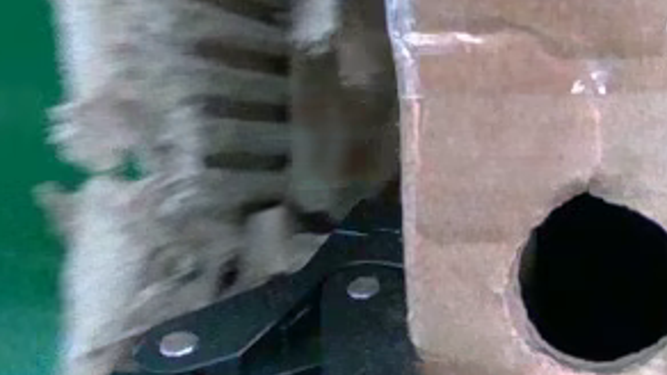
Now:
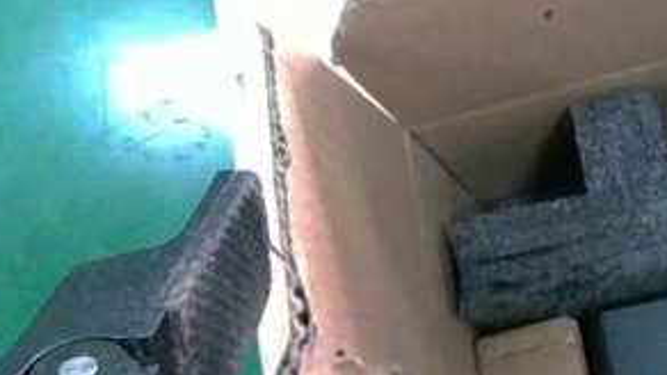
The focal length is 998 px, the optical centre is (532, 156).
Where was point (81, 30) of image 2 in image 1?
out of view
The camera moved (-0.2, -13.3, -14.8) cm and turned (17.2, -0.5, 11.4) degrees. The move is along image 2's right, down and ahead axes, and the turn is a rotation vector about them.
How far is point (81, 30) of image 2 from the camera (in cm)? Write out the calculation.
Same point in image 1: out of view, so can't triangulate
Depth ≈ 50.7 cm
